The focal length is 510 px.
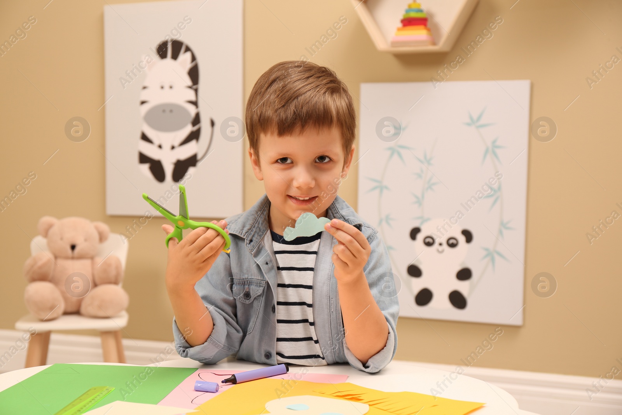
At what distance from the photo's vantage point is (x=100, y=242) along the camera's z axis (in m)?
1.98

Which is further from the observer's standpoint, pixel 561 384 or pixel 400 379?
pixel 561 384

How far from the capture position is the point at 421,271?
1.87 m

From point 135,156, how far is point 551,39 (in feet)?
5.39

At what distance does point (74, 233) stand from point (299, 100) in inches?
54.8

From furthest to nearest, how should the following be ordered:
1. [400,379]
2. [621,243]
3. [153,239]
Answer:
[153,239] > [621,243] > [400,379]

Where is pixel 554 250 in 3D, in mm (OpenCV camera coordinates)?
(863, 152, 1790)

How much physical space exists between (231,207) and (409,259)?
0.73 metres

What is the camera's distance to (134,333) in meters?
2.19

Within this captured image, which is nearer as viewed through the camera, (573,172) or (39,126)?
(573,172)

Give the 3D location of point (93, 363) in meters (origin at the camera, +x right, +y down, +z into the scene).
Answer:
(-0.35, 0.25, 0.81)

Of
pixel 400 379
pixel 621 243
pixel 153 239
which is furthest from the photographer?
pixel 153 239

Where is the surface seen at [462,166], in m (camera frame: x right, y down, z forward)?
(0.55, -0.15, 1.84)

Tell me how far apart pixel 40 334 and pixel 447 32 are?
5.67ft

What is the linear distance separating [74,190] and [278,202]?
1655 millimetres

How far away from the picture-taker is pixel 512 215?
1803 millimetres

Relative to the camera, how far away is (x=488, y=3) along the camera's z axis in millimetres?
1778

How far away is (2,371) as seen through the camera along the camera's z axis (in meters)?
2.28

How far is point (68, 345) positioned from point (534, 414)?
2129 millimetres

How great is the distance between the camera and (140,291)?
85.6 inches

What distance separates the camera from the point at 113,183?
2.13 metres

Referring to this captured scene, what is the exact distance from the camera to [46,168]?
2240mm
